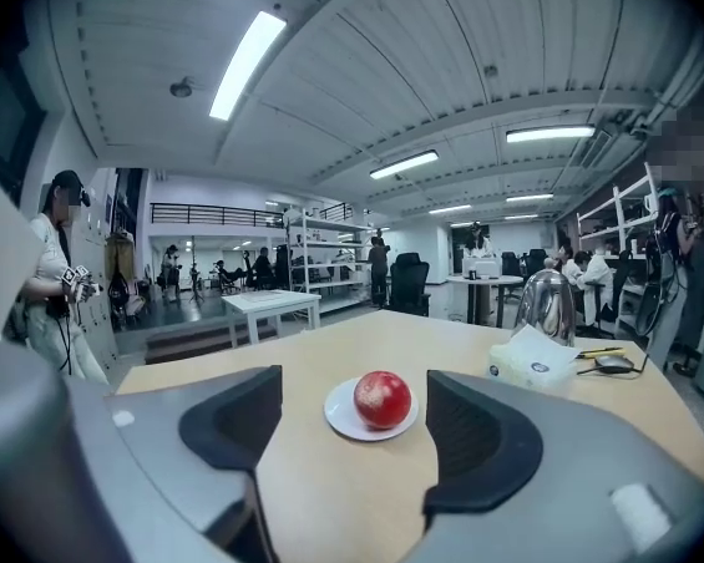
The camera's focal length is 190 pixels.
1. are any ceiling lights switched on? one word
Yes
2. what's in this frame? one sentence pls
A gripper's two jaws reach over a light wood table in a busy workshop, with a red fruit on a small white plate between them.
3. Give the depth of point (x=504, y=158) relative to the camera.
approximately 2.5 m
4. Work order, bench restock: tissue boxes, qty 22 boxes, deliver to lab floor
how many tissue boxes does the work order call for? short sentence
The work order calls for 22 boxes.
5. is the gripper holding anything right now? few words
No, jaws are empty.
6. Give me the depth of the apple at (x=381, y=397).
approximately 0.2 m
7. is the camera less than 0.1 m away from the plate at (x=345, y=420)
no
